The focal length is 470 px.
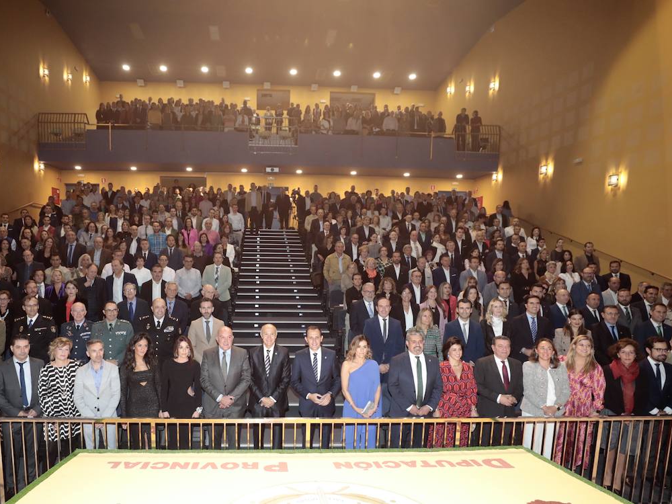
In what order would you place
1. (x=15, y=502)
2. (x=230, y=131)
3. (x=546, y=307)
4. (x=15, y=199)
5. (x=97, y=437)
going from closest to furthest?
(x=15, y=502)
(x=97, y=437)
(x=546, y=307)
(x=15, y=199)
(x=230, y=131)

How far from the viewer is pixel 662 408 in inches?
198

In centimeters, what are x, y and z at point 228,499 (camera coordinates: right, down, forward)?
(-57, 131, 247)

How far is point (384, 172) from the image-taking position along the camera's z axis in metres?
20.0

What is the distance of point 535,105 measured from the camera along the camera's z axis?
15.0 meters

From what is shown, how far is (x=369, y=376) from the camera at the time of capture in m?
4.52

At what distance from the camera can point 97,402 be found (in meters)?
4.25

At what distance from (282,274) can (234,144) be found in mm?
7752

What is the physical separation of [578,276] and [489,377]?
5.35m

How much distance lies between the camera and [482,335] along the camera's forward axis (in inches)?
233

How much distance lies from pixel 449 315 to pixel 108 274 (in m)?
5.55

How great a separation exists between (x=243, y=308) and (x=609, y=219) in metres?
8.67

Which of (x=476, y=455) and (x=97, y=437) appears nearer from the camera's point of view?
(x=476, y=455)

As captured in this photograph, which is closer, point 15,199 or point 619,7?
point 619,7

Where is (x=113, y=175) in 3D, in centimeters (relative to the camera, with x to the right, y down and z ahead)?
(-982, -339, 2007)

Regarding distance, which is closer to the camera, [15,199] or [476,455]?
[476,455]

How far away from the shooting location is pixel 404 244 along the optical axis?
10.2m

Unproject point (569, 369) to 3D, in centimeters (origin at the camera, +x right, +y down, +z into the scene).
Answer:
(223, 113, 476)

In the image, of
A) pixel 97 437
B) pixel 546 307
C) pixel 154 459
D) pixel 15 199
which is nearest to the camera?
pixel 154 459

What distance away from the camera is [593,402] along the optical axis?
4.71 m

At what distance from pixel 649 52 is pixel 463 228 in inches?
209

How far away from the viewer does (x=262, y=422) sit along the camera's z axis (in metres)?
3.43

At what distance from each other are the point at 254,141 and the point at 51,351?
13.6 metres
